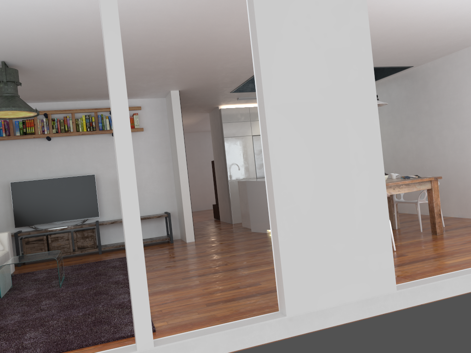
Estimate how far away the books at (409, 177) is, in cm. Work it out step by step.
Edges: (400, 178), (420, 176)
True size: about 27.0 cm
Size in the image = sqrt((420 - 400)^2 + (178 - 176)^2) = 20 px
Focal length: about 410 px
Distance from the camera = focal length * true size / size in the image = 410 * 27.0 / 20 = 553.5 cm
